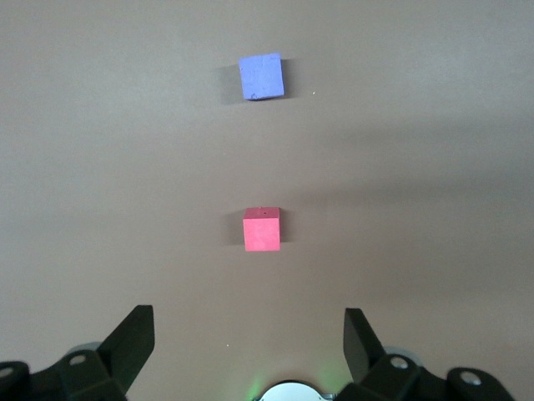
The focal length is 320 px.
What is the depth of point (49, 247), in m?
0.63
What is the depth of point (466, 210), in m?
0.59
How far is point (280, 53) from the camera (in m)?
0.52
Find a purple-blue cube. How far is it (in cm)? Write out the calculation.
Pixel: (262, 83)
Edges: (259, 55), (264, 98)
Span in the image = √((264 - 259)² + (98 - 55)²) = 43 px
Real span ≈ 6.1 cm
Depth = focal length · real span / span in the image = 320 · 6.1 / 43 = 45.4 cm
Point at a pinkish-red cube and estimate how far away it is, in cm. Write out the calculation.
Pixel: (260, 220)
Edges: (260, 207), (262, 250)
Span in the image = √((262 - 260)² + (250 - 207)²) = 43 px
Real span ≈ 7.9 cm
Depth = focal length · real span / span in the image = 320 · 7.9 / 43 = 58.8 cm
